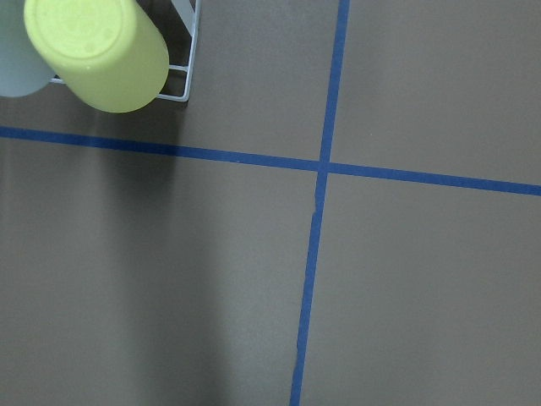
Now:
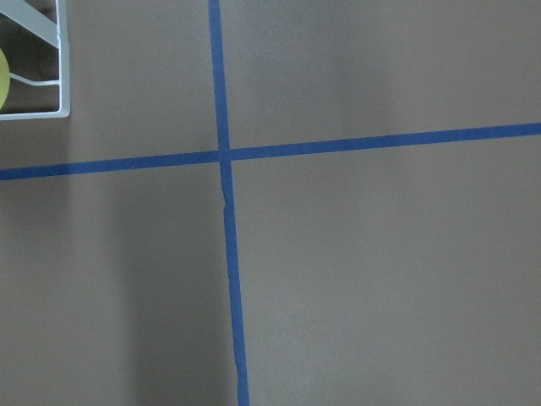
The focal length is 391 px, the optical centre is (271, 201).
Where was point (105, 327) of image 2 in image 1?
[185, 300]
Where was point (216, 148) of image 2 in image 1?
[317, 159]
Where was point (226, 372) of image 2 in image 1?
[286, 355]
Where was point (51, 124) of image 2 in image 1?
[168, 106]
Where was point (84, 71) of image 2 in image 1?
[208, 61]
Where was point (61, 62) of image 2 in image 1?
[192, 50]
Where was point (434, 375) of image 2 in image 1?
[459, 384]
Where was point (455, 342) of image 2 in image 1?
[483, 361]
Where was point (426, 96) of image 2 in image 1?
[509, 149]
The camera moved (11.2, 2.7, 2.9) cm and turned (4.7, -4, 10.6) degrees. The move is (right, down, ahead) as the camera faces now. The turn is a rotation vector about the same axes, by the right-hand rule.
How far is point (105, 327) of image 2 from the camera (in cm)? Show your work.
Match in image 1: (185, 300)
Lens distortion: small
Without the rotation = (185, 300) rotated by (-4.7, 4, -10.6) degrees = (234, 345)
Disparity in x = 234 - 105 = 129 px
Pixels from centre = 234 - 271 = -37 px
Depth = (focal length * move right - pixels from centre * move ahead) / disparity = (391 * 11.2 - (-37) * 2.9) / 129 = (4379.2 - (-107.3)) / 129 = 4486.5 / 129 = 34.8 cm
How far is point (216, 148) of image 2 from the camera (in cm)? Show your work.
Match in image 1: (317, 159)
Lens distortion: small
Without the rotation = (317, 159) rotated by (-4.7, 4, -10.6) degrees = (339, 181)
Disparity in x = 339 - 216 = 123 px
Pixels from centre = 339 - 271 = 68 px
Depth = (focal length * move right - pixels from centre * move ahead) / disparity = (391 * 11.2 - 68 * 2.9) / 123 = (4379.2 - 197.2) / 123 = 4182 / 123 = 34.0 cm
